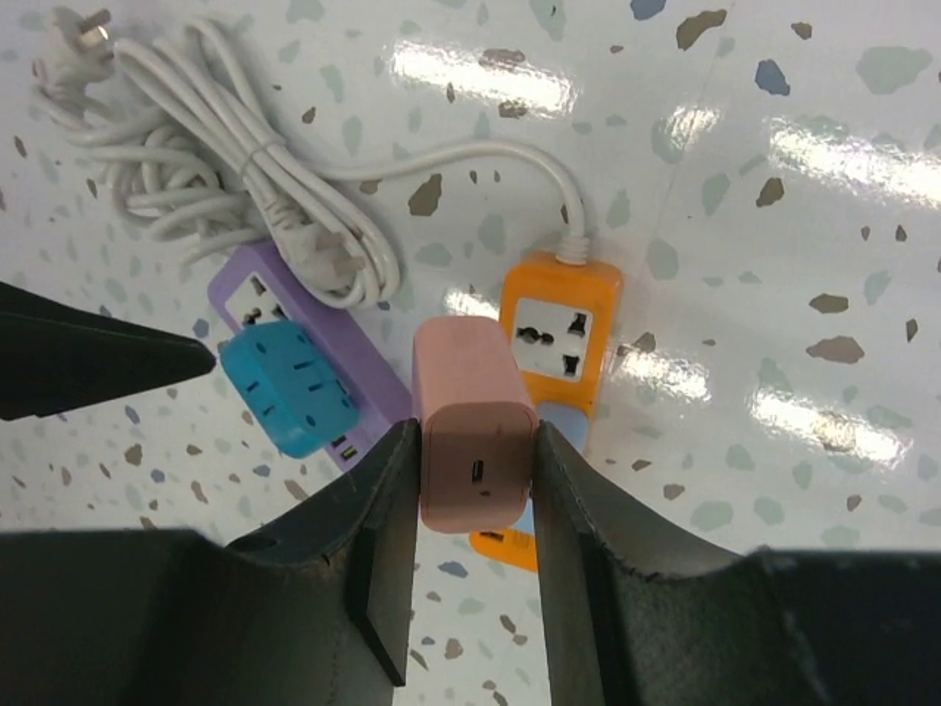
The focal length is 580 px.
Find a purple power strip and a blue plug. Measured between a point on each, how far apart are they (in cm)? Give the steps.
Purple power strip: pixel (253, 290), depth ≈ 30.7 cm
Blue plug: pixel (288, 386), depth ≈ 26.1 cm
Offset across the image ≈ 6.0 cm
Depth offset = 30.7 − 26.1 = 4.6 cm
Total distance = √(offset across the image² + depth offset²) = √(6.0² + 4.6²) = 7.6 cm
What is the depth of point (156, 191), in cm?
29.9
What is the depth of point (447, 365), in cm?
14.3
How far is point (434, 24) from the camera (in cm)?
25.9
